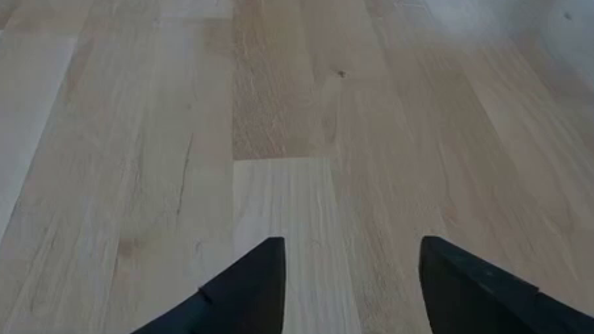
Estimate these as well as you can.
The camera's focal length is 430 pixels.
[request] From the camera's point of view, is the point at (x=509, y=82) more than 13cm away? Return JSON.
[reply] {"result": true}
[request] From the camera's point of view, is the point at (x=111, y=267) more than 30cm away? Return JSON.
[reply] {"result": false}
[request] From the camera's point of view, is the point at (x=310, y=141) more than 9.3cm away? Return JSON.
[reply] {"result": true}
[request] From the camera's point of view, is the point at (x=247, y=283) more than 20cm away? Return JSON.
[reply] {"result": false}
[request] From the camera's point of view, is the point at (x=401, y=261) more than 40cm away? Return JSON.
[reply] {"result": false}
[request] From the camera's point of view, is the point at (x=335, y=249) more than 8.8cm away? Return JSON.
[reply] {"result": true}
